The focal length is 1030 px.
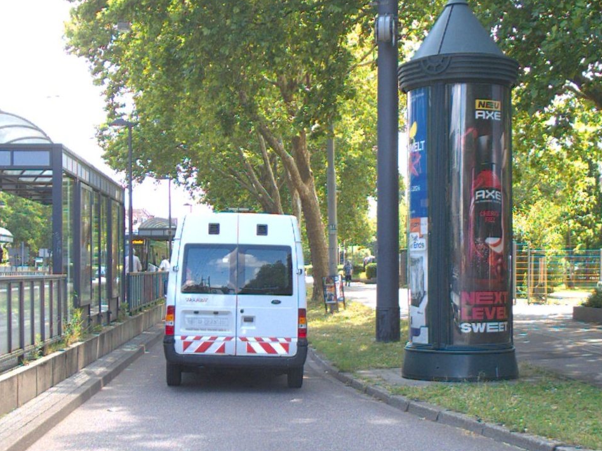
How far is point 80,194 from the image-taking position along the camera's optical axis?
15.9 meters

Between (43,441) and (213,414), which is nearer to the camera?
(43,441)

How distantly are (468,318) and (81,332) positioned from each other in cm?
570

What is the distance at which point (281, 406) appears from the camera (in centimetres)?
1211

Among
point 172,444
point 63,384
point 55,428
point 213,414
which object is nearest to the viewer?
point 172,444

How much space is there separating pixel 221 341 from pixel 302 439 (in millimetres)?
3697

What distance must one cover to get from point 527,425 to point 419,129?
6.06 meters

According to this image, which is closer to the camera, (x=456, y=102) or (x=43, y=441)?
(x=43, y=441)

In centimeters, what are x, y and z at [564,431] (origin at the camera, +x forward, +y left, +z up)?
(920, -234, -176)

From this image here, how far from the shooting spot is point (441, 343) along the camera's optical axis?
47.0ft

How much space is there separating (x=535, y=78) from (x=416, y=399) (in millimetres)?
8274

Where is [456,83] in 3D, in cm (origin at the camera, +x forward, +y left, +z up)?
(1436, -213, 187)

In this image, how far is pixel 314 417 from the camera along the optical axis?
11.2m

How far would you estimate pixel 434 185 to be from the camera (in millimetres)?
14395

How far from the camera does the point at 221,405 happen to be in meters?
12.5

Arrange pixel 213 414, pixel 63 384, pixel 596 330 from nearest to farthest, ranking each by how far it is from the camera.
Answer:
pixel 213 414 → pixel 63 384 → pixel 596 330

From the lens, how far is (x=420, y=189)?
14718mm

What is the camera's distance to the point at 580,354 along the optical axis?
680 inches

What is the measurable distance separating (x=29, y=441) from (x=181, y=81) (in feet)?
58.8

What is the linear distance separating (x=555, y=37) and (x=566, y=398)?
22.1 ft

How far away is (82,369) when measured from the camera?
14.6 metres

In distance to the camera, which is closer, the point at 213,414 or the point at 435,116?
the point at 213,414

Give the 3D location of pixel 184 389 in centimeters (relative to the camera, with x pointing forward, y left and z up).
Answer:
(1371, 157, -211)
